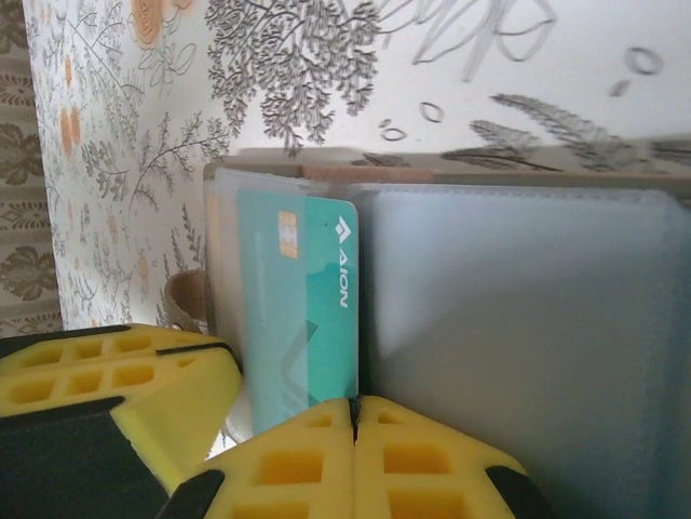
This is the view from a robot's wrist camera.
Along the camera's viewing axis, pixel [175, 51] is 16.3 centimeters out.
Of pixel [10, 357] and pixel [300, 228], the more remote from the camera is pixel [10, 357].
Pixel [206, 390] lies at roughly 12.3 centimeters from the camera.
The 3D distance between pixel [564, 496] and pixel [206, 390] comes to 9.5 centimeters.
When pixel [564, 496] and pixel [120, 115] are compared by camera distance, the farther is pixel [120, 115].
